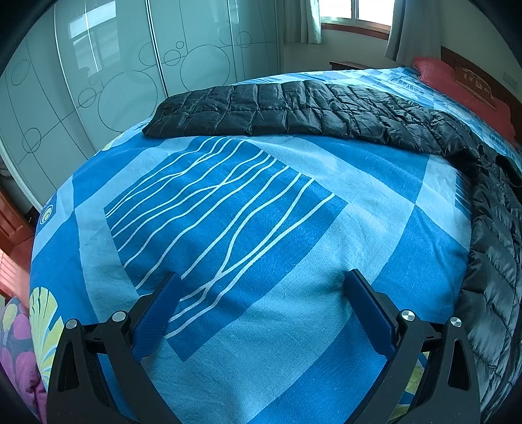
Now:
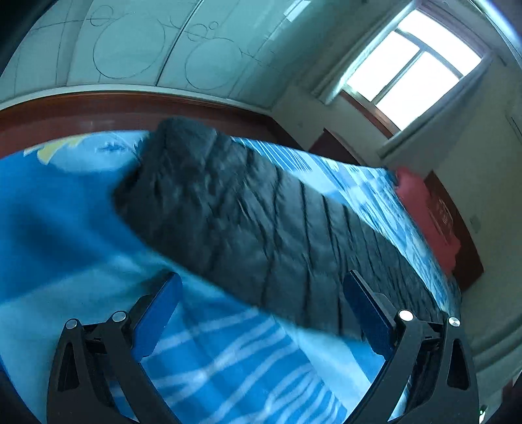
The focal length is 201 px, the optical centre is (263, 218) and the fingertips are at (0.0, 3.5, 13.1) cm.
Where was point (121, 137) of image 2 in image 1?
[143, 121]
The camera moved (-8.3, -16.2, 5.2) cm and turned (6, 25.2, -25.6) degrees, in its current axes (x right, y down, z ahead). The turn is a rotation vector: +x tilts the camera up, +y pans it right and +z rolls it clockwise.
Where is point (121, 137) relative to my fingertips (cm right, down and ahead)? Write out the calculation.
Match in image 1: (143, 121)
Lens distortion: too large to triangulate
Depth by eye ≈ 14.3 cm
Right of the camera ≈ -13.5 cm
Down from the camera ≈ -7.7 cm
Offset = (right, down, depth) − fingertips = (-13.5, -7.7, 14.3) − (0.0, 3.5, 13.1) = (-13.5, -11.2, 1.2) cm
Would closing now pinch that exact spot? no
